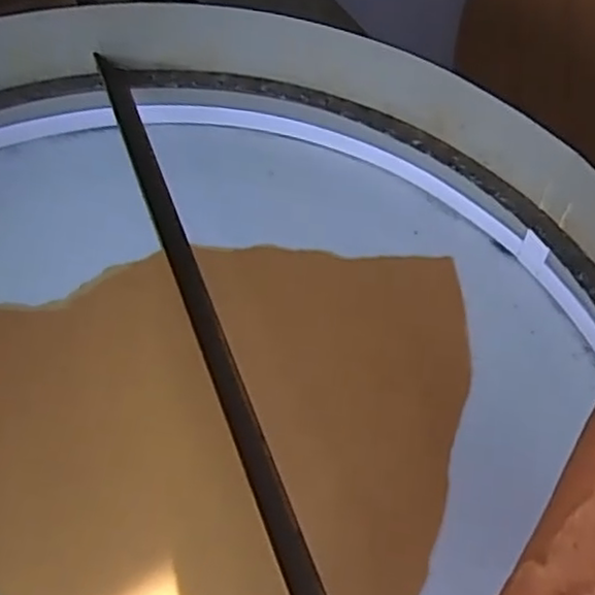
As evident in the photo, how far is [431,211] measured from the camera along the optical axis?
713 millimetres

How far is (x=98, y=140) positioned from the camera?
77.2 centimetres

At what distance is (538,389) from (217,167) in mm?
428

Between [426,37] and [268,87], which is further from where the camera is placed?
[426,37]

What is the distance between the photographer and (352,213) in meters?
0.77

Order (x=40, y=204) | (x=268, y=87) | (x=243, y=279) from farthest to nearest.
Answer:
(x=40, y=204)
(x=268, y=87)
(x=243, y=279)

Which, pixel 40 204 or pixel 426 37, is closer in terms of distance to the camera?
pixel 40 204

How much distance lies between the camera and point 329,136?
73.9 cm

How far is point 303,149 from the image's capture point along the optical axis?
2.485 ft

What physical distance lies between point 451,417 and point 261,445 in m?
0.17

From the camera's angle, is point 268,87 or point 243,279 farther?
point 268,87

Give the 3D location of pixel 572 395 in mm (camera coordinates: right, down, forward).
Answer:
(232, 82, 585)

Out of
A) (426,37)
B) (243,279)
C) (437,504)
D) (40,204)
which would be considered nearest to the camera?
(437,504)

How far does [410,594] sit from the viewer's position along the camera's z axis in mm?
501

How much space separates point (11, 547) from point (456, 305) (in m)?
0.42

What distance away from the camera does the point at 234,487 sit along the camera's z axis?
0.58 meters

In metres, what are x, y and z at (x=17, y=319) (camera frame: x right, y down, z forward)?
(-0.261, 0.020, 0.637)

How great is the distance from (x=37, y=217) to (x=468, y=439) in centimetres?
52.3

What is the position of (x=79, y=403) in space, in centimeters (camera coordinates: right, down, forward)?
(-19.1, 9.3, 60.5)

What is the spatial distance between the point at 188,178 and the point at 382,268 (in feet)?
0.93

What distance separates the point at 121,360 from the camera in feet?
2.02

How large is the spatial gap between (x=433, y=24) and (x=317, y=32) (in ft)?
4.36

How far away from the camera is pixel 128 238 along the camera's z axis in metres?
0.80
